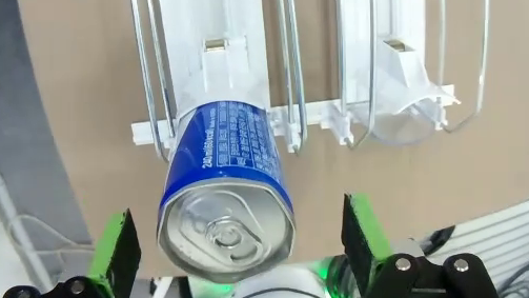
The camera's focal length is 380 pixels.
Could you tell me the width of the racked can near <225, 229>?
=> around 44 millimeters
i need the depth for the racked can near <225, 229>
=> around 133 millimeters
